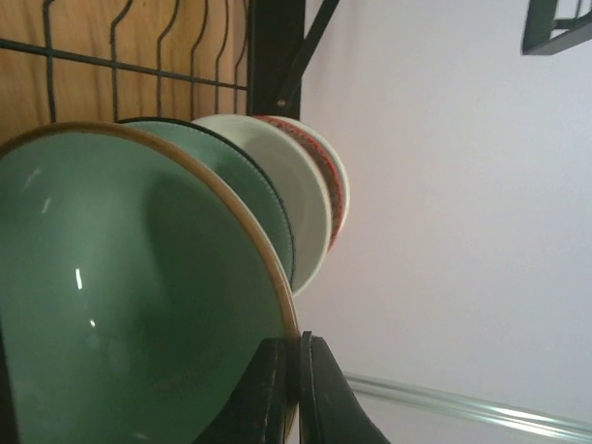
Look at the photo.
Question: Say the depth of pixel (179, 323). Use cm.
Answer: 15.5

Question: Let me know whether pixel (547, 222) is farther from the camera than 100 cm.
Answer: no

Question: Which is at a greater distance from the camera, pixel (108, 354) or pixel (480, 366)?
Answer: pixel (480, 366)

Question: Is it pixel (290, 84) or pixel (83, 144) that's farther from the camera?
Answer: pixel (290, 84)

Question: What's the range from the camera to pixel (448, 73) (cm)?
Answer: 50.0

